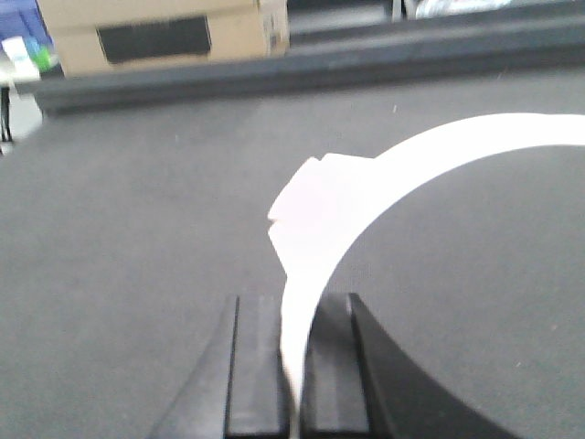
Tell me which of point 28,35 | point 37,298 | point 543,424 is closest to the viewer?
point 543,424

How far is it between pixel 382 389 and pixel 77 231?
660 mm

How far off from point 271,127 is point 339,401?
761 mm

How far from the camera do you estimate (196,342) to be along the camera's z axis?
0.459m

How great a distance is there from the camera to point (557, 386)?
0.365 m

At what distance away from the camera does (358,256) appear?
1.706ft

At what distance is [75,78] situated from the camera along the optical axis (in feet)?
3.184

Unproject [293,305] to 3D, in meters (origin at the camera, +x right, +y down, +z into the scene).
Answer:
(0.000, 0.022, 0.098)

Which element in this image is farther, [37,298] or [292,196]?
[37,298]

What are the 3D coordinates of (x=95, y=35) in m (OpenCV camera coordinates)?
(-0.406, -0.352, 0.943)

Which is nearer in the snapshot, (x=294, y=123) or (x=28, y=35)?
(x=294, y=123)

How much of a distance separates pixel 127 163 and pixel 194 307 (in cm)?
39.6

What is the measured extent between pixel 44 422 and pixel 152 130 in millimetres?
588

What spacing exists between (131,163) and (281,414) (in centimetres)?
77.8

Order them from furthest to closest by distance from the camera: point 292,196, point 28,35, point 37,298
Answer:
point 28,35
point 37,298
point 292,196

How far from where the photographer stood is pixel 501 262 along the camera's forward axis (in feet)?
1.574

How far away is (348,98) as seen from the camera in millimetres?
861

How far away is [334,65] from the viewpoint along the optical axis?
0.880 meters

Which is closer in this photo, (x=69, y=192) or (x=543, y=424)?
(x=543, y=424)

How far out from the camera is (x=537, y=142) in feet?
0.410

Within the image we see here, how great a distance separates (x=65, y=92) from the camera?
1.003 meters

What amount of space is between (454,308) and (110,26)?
85.5 cm

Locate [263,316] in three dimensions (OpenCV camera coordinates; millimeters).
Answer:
(-6, 24, 98)
